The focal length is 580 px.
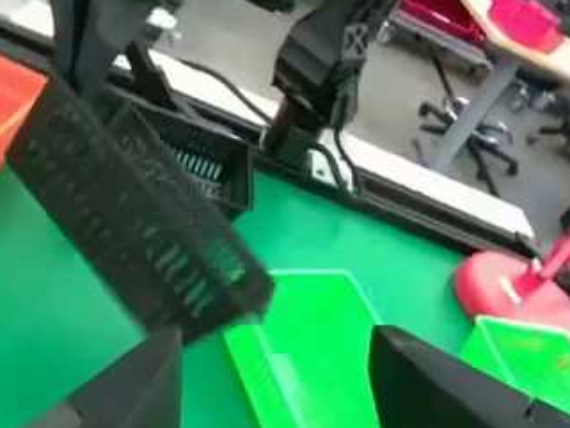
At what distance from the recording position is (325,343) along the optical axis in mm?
450

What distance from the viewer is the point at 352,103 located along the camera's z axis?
2.016 feet

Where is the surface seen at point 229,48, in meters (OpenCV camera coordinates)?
(-0.282, -0.819, 2.920)

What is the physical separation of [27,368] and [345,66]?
401 millimetres

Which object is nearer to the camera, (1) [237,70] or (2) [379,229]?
(2) [379,229]

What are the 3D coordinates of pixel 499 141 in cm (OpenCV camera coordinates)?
(113.1, -38.1, 325.2)

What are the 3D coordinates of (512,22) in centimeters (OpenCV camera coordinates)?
(79.2, -67.3, 218.3)

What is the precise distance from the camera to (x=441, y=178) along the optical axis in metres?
0.806

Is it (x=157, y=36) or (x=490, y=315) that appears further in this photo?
(x=157, y=36)

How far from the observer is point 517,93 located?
395.2cm

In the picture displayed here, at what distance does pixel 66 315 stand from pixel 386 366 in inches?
12.62

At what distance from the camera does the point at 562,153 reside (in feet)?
12.286

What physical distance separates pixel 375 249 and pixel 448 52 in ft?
11.681

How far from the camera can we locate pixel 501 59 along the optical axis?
7.867 ft

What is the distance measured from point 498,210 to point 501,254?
159 millimetres

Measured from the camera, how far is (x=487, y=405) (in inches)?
2.92

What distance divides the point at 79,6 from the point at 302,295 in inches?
10.18

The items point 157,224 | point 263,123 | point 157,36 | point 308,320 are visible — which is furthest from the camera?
point 157,36

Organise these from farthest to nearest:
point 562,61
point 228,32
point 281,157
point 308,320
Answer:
point 228,32, point 562,61, point 281,157, point 308,320

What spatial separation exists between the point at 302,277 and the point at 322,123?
233 millimetres

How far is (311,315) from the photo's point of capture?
0.454 metres

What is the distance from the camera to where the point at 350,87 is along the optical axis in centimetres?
60.2

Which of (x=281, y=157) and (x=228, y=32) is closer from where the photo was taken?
(x=281, y=157)
